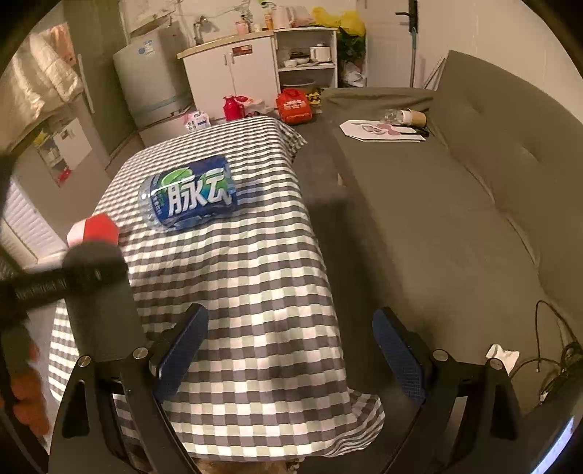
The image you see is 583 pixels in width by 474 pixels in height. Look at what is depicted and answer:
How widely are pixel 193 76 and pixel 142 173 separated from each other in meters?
1.556

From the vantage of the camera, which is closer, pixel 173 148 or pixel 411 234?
pixel 173 148

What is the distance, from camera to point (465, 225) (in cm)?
47.0

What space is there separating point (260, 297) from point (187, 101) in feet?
6.523

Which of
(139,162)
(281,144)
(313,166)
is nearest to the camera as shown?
(281,144)

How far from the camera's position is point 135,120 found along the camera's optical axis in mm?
1363

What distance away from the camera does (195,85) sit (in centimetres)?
134.5

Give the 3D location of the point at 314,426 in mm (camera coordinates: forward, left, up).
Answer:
(123, -17, -132)

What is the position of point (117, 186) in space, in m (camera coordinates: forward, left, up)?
(0.365, 0.376, 0.126)

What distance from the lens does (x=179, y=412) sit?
13.0 cm

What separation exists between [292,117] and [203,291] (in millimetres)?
1652

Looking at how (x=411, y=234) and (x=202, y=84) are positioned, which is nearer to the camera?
(x=411, y=234)

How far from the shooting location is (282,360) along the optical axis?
157mm

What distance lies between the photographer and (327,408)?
0.429ft

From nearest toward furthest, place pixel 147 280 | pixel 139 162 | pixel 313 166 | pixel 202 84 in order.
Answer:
pixel 147 280 → pixel 139 162 → pixel 313 166 → pixel 202 84

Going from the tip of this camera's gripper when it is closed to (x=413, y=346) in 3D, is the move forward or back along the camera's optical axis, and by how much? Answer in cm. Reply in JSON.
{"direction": "back", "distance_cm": 5.8}

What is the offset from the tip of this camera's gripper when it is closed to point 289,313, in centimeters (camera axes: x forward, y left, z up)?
(5.0, 0.2, -2.0)

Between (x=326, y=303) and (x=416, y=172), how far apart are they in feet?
2.073

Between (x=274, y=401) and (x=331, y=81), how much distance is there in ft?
7.055

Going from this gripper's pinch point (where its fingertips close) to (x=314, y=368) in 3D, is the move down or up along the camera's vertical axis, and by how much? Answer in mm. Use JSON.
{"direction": "down", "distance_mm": 57}

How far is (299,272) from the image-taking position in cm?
20.2

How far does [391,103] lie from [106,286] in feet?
3.658

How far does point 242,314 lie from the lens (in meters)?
0.185

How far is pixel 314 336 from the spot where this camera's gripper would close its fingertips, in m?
0.053

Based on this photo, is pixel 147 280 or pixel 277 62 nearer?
pixel 147 280

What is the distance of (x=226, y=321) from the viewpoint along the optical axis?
0.183 metres

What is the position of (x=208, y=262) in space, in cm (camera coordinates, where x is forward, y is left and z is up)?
(22.0, 8.5, -1.8)
